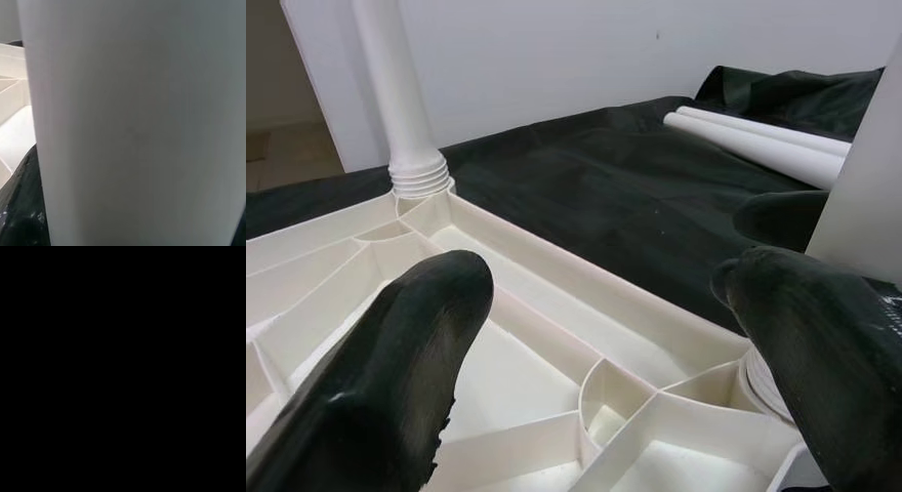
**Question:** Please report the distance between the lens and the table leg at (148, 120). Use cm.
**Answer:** 5.1

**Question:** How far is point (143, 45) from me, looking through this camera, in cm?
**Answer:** 4.5

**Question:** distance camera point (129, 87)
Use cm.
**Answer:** 4.8

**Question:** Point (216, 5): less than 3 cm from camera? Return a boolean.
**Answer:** False

